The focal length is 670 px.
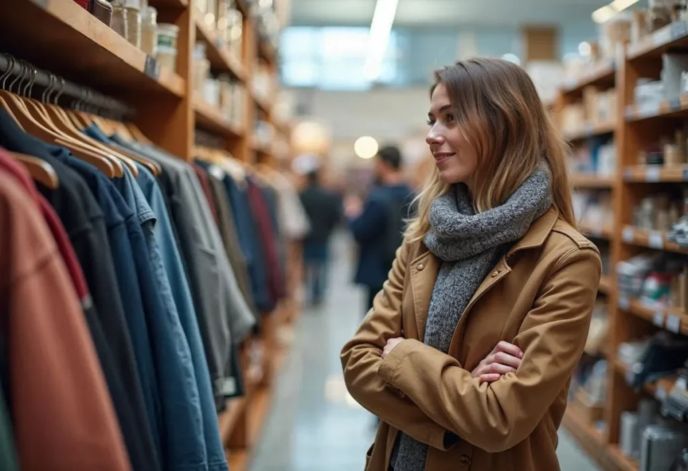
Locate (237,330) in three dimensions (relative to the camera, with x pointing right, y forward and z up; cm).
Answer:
(-39, 246, -35)

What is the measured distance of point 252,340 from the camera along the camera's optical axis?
436cm

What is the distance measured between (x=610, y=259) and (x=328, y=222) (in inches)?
225

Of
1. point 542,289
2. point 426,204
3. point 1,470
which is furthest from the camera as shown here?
point 426,204

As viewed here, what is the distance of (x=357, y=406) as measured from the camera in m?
4.99

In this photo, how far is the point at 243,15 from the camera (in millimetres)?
4328

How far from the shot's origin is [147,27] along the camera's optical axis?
228 centimetres

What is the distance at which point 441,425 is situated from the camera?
158 cm

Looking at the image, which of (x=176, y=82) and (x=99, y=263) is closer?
(x=99, y=263)

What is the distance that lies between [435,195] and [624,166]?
206cm

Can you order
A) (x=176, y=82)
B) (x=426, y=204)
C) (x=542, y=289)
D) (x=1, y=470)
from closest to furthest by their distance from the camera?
(x=1, y=470) < (x=542, y=289) < (x=426, y=204) < (x=176, y=82)

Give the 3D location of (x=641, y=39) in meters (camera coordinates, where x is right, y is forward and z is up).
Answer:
(1.40, 3.12, 0.92)

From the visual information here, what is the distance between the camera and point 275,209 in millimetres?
5324

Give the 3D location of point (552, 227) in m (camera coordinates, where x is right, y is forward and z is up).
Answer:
(0.52, 1.64, 0.02)

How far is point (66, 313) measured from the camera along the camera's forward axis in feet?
3.38

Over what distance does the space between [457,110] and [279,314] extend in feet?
18.4

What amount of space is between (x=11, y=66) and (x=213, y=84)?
5.73ft

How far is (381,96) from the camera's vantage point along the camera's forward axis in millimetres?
15141

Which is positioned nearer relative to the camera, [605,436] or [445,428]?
[445,428]

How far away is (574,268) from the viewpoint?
1546 millimetres

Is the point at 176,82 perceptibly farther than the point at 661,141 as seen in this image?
No

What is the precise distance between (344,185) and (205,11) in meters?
12.8

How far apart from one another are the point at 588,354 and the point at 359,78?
449 inches
